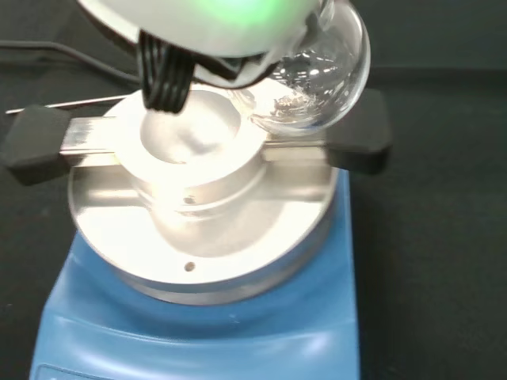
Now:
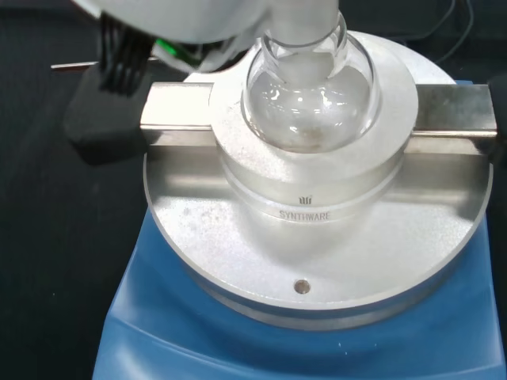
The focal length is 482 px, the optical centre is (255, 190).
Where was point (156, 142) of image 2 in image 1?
[75, 164]
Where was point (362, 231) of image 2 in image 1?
[239, 222]
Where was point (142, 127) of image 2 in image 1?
[62, 152]
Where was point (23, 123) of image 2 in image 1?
out of view
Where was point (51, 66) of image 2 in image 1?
[6, 112]
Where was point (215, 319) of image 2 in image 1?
[132, 304]
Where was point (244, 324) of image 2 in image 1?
[156, 306]
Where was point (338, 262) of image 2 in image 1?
[219, 246]
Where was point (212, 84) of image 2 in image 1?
[122, 116]
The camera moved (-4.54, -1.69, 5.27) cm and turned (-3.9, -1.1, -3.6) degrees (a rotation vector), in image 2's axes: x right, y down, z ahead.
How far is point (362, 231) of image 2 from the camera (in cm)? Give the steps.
Match in image 1: (239, 222)
Lens distortion: small
With the camera's turn undone = (239, 222) rotated by (3.9, 1.1, 3.6) degrees = (247, 188)
Shift in x = 247 - 362 = -115 px
Pixels from centre = 247 - 255 = -8 px
Depth = (focal length * move right - pixels from centre * move ahead) / shift = (482 * (-4.54) - (-8) * 5.27) / (-115) = (-2188.28 - (-42.16)) / (-115) = -2146.12 / (-115) = 18.7 cm
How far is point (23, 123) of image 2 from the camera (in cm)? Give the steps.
Match in image 1: out of view, so can't triangulate
Depth ≈ 35.0 cm
